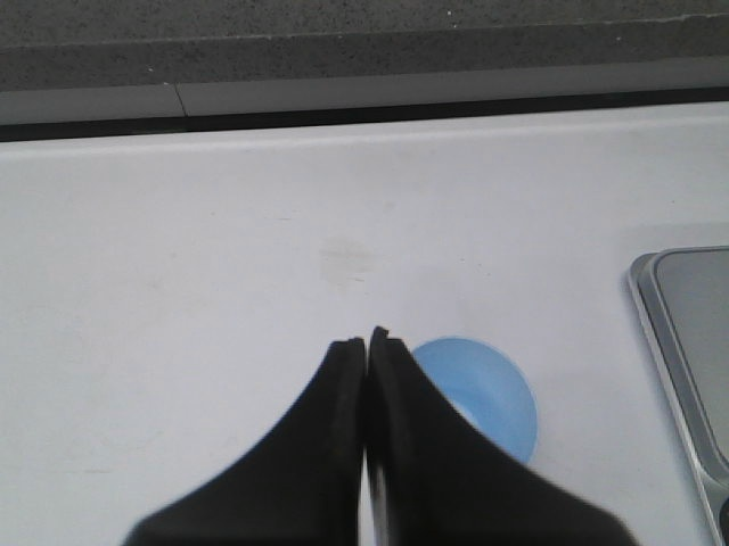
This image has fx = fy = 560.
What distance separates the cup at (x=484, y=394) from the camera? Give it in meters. Roughly 0.302 meters.
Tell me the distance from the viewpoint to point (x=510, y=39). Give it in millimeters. Roughly 394 millimeters.
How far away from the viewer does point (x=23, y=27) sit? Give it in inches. Roughly 15.0 inches.
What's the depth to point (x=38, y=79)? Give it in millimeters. Roughly 398 millimeters.
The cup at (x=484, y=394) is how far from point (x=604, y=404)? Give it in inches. Roughly 4.0 inches.
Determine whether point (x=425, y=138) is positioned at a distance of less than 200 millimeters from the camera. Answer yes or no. No.
